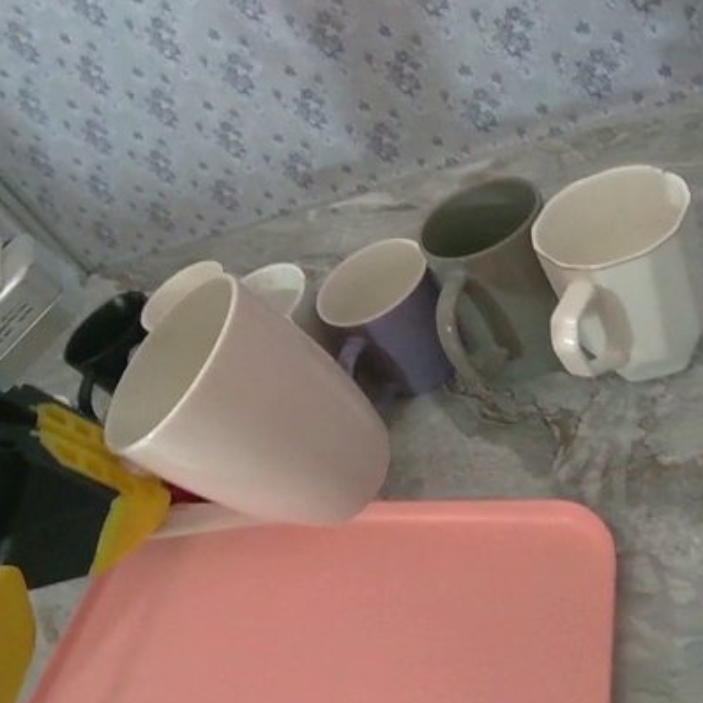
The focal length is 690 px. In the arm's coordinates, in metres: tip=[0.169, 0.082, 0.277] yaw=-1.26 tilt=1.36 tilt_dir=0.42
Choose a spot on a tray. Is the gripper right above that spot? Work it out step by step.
Tray: pixel (423, 629)
Spot straight below the gripper: below the picture
Offset right in the picture ≈ -0.101 m
Offset up in the picture ≈ 0.140 m
Picture right, in the arm's axes = (cos(yaw), sin(yaw)) = (cos(-1.26), sin(-1.26)) = (0.306, -0.952)
Picture up, in the arm's axes = (-sin(yaw), cos(yaw)) = (0.952, 0.306)
Move = offset right × picture right + offset up × picture up = -0.101 × (0.306, -0.952) + 0.140 × (0.952, 0.306) = (0.102, 0.139) m
Goal = tip + move = (0.169, 0.082) + (0.102, 0.139) = (0.271, 0.221) m
Distance to move = √(0.102² + 0.139²) = 0.172 m
Lined up (within 0.02 m)? 0.172 ≥ 0.02, so no
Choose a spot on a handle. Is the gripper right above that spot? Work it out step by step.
Handle: pixel (580, 297)
Spot straight below the gripper: below the picture
Offset right in the picture ≈ 0.042 m
Offset up in the picture ≈ 0.234 m
Picture right, in the arm's axes = (cos(yaw), sin(yaw)) = (cos(-1.26), sin(-1.26)) = (0.306, -0.952)
Picture up, in the arm's axes = (-sin(yaw), cos(yaw)) = (0.952, 0.306)
Move = offset right × picture right + offset up × picture up = 0.042 × (0.306, -0.952) + 0.234 × (0.952, 0.306) = (0.236, 0.032) m
Goal = tip + move = (0.169, 0.082) + (0.236, 0.032) = (0.405, 0.114) m
Distance to move = √(0.236² + 0.032²) = 0.238 m
Lined up (within 0.02 m)? 0.238 ≥ 0.02, so no
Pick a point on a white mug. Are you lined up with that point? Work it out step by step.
White mug: pixel (234, 408)
Spot straight below the gripper: below the picture
Offset right in the picture ≈ -0.084 m
Offset up in the picture ≈ 0.127 m
Picture right, in the arm's axes = (cos(yaw), sin(yaw)) = (cos(-1.26), sin(-1.26)) = (0.306, -0.952)
Picture up, in the arm's axes = (-sin(yaw), cos(yaw)) = (0.952, 0.306)
Move = offset right × picture right + offset up × picture up = -0.084 × (0.306, -0.952) + 0.127 × (0.952, 0.306) = (0.095, 0.119) m
Goal = tip + move = (0.169, 0.082) + (0.095, 0.119) = (0.264, 0.201) m
Distance to move = √(0.095² + 0.119²) = 0.152 m
Lined up (within 0.02 m)? 0.152 ≥ 0.02, so no
